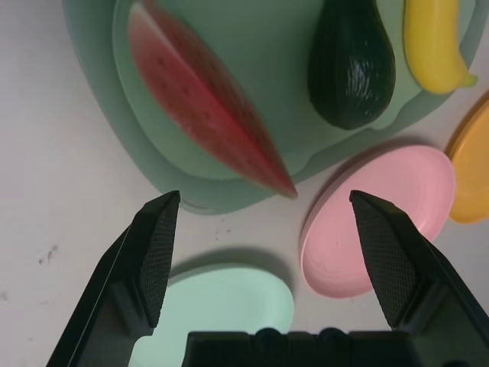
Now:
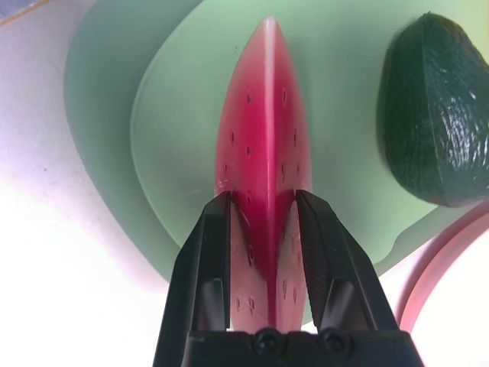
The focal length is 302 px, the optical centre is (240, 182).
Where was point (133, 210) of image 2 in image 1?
[105, 94]
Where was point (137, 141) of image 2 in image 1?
[114, 35]
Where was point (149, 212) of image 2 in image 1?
[118, 98]
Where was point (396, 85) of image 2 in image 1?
[319, 28]
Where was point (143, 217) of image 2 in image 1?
[113, 101]
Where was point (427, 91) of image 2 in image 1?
[338, 35]
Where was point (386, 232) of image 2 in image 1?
[303, 150]
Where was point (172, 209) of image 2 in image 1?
[137, 98]
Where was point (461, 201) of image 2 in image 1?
[350, 122]
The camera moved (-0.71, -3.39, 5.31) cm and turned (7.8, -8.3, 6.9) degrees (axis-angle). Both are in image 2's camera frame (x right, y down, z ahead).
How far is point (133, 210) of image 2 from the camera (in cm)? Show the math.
Same point in image 1: (105, 94)
Lens distortion: small
Without the rotation = (105, 94) rotated by (-7.8, 8.3, -6.9) degrees = (151, 153)
Disparity in y = 153 - 210 = -57 px
Pixels from centre = 153 - 182 = -29 px
Depth = (focal length · move down - pixels from centre · move ahead) / disparity = (302 · (-3.39) - (-29) · 5.31) / (-57) = (-1023.78 - (-153.99)) / (-57) = -869.79 / (-57) = 15.3 cm
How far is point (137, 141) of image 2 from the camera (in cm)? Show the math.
Same point in image 1: (114, 35)
Lens distortion: small
Without the rotation = (114, 35) rotated by (-7.8, 8.3, -6.9) degrees = (155, 101)
Disparity in y = 101 - 141 = -40 px
Pixels from centre = 101 - 182 = -81 px
Depth = (focal length · move down - pixels from centre · move ahead) / disparity = (302 · (-3.39) - (-81) · 5.31) / (-40) = (-1023.78 - (-430.11)) / (-40) = -593.67 / (-40) = 14.8 cm
